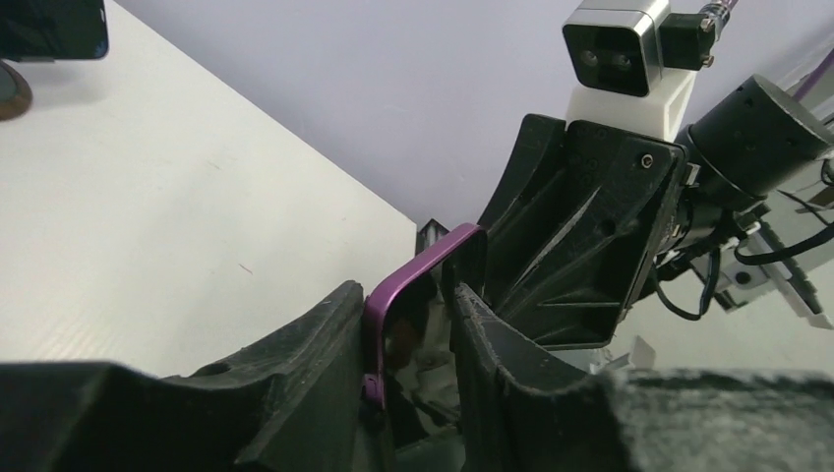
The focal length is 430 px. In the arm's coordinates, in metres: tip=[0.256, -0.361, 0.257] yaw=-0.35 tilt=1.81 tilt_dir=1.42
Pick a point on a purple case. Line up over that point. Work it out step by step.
Purple case: pixel (433, 256)
Spot straight below the gripper: (409, 288)
Error right in the picture ≈ -0.002 m
Error up in the picture ≈ 0.000 m
Picture right, in the arm's axes = (cos(yaw), sin(yaw)) = (cos(-0.35), sin(-0.35)) = (0.939, -0.343)
Picture up, in the arm's axes = (-sin(yaw), cos(yaw)) = (0.343, 0.939)
Move = error right × picture right + error up × picture up = -0.002 × (0.939, -0.343) + 0.000 × (0.343, 0.939) = (-0.002, 0.001) m
Goal = tip + move = (0.256, -0.361) + (-0.002, 0.001) = (0.254, -0.360) m
Length of the move = √((-0.002)² + 0.001²) = 0.002 m
Lined up already (within 0.02 m)? 0.002 < 0.02, so yes
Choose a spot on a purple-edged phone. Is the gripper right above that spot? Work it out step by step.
Purple-edged phone: pixel (458, 251)
Spot straight below the gripper: (409, 288)
Error right in the picture ≈ 0.007 m
Error up in the picture ≈ 0.009 m
Picture right, in the arm's axes = (cos(yaw), sin(yaw)) = (cos(-0.35), sin(-0.35)) = (0.939, -0.343)
Picture up, in the arm's axes = (-sin(yaw), cos(yaw)) = (0.343, 0.939)
Move = error right × picture right + error up × picture up = 0.007 × (0.939, -0.343) + 0.009 × (0.343, 0.939) = (0.010, 0.006) m
Goal = tip + move = (0.256, -0.361) + (0.010, 0.006) = (0.266, -0.355) m
Length of the move = √(0.010² + 0.006²) = 0.012 m
Lined up (within 0.02 m)? 0.012 < 0.02, so yes
